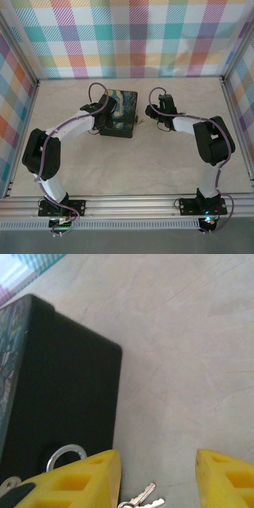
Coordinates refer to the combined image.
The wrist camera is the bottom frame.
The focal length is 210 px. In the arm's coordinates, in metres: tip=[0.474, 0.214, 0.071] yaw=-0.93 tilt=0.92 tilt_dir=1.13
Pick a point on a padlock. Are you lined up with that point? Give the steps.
Padlock: pixel (66, 454)
Going straight down, the gripper lands at: (200, 456)
Offset right in the image ≈ -0.080 m
Offset up in the image ≈ 0.003 m
Image right, in the arm's axes = (cos(yaw), sin(yaw)) = (cos(-0.93), sin(-0.93)) = (0.598, -0.802)
Image up, in the arm's axes = (-sin(yaw), cos(yaw)) = (0.802, 0.598)
Move = offset right × image right + offset up × image up = -0.080 × (0.598, -0.802) + 0.003 × (0.802, 0.598) = (-0.045, 0.066) m
Target = tip + move = (0.474, 0.214) + (-0.045, 0.066) = (0.429, 0.280) m
Distance to move = √((-0.045)² + 0.066²) = 0.080 m
Lined up (within 0.02 m)? 0.080 ≥ 0.02, so no
